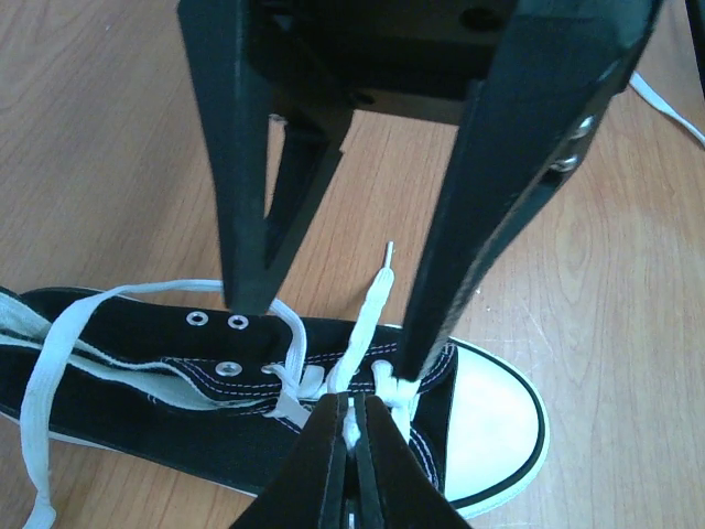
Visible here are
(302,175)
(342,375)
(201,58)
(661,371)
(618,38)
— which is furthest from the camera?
(661,371)

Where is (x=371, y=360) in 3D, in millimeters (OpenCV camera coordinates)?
(10, 41, 188)

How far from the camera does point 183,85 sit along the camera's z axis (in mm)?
282

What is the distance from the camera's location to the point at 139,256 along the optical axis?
0.231m

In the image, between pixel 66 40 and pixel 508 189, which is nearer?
pixel 508 189

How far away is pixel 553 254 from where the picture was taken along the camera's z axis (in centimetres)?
28.3

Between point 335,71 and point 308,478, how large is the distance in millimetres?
107

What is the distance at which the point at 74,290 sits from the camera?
0.186 m

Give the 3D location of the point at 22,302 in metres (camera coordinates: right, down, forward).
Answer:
(-0.124, 0.014, 0.162)

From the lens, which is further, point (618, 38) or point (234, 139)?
point (234, 139)

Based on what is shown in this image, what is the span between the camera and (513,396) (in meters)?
0.196

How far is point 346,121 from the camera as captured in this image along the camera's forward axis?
140mm

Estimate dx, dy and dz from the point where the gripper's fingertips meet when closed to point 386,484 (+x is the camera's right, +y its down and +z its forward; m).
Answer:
(0.004, -0.004, -0.036)

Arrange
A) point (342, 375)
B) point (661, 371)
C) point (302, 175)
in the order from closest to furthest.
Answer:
point (302, 175) < point (342, 375) < point (661, 371)

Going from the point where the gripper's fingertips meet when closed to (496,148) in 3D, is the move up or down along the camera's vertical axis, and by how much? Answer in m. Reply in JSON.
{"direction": "up", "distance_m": 0.055}

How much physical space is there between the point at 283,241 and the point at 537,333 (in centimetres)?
19.3

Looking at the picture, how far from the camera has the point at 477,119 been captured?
0.074 meters

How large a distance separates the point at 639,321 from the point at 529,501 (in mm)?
139

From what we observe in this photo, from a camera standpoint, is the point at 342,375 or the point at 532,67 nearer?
the point at 532,67

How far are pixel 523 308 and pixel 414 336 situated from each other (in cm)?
19.4

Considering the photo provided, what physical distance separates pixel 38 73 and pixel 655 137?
45.3 cm

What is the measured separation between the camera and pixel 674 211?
320 mm

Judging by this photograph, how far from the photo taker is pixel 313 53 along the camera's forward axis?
11.3 centimetres

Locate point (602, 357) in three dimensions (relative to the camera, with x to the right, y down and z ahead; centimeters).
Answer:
(15.3, 5.5, 25.8)

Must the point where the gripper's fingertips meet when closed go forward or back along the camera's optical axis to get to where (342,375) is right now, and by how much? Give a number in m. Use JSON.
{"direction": "forward", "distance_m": 0.074}

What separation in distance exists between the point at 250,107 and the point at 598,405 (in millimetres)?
251

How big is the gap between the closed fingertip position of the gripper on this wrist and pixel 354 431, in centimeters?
1.7
